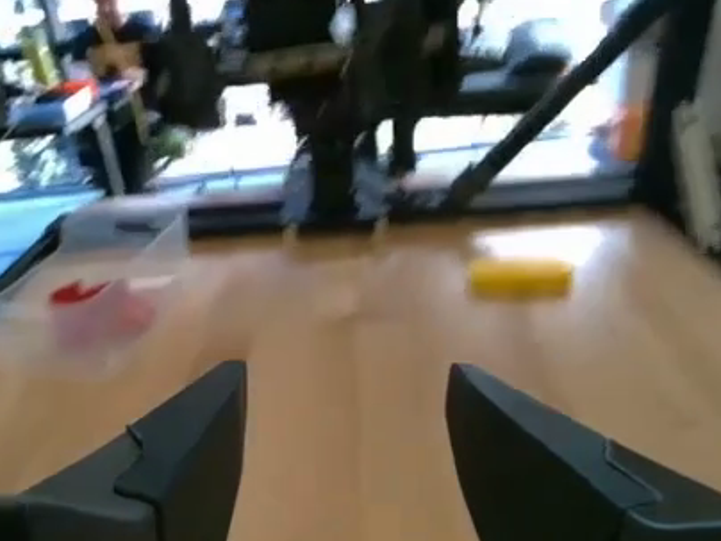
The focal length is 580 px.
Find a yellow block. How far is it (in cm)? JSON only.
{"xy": [502, 275], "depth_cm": 55.0}
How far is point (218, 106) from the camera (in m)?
0.400
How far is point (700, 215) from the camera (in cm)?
58.5
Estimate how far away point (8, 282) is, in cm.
61.2
